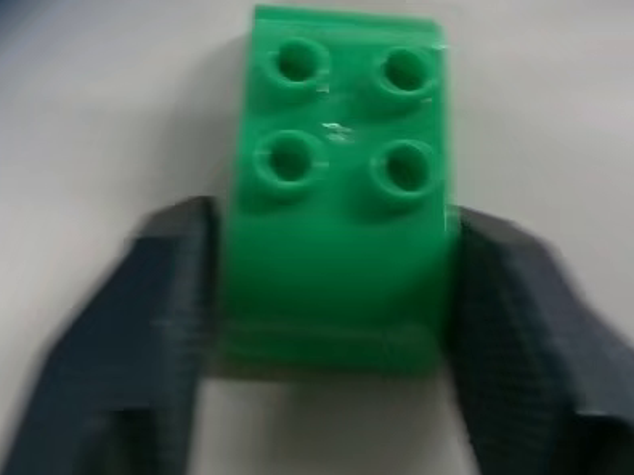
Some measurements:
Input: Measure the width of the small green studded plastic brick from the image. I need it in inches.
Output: 1.2
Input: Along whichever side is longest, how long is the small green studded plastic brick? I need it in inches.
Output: 2.2
